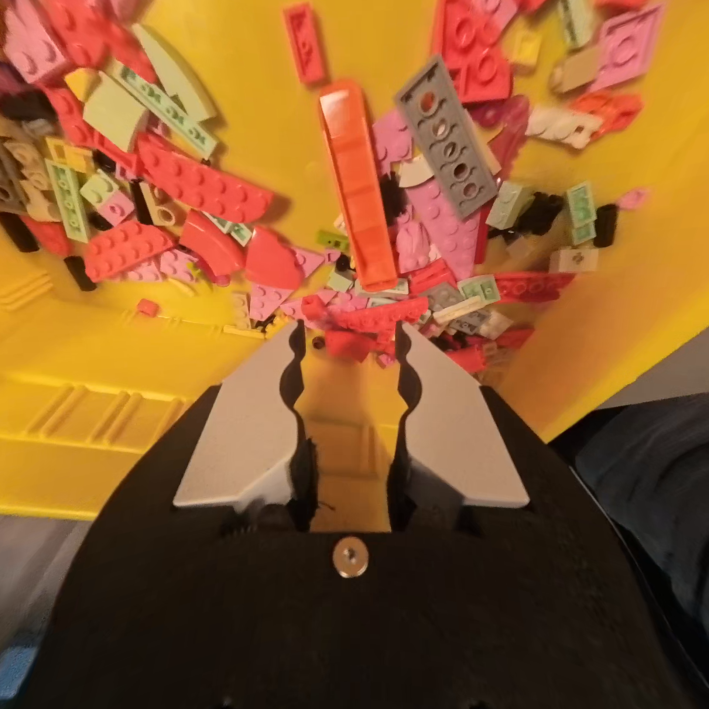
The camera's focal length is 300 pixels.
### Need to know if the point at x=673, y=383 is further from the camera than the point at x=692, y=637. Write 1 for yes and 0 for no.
0

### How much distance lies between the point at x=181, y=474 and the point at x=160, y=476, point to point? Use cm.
About 0.4 centimeters apart.

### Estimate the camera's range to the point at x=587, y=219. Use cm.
The point at x=587, y=219 sits about 12.1 centimeters away.

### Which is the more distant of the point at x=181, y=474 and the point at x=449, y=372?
That's the point at x=449, y=372.

